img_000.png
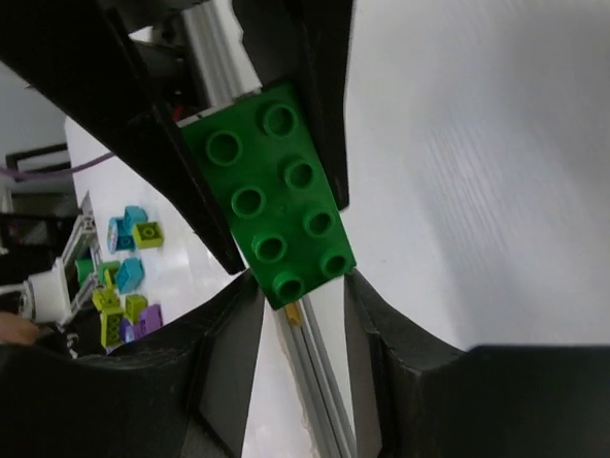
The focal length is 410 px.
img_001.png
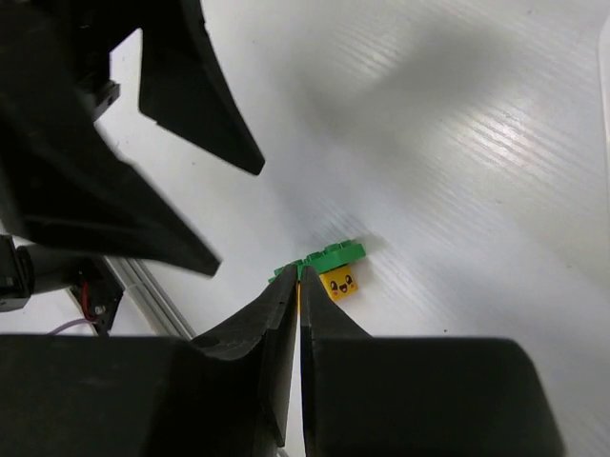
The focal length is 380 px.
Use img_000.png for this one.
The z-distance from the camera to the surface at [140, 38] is 0.543 m.
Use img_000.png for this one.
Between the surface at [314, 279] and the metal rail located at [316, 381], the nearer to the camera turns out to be the surface at [314, 279].
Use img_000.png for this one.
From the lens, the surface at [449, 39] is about 0.221 m away.
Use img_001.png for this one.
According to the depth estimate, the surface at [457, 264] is 0.215 m from the camera.
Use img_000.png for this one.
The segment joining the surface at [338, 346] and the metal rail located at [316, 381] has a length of 0.046 m.
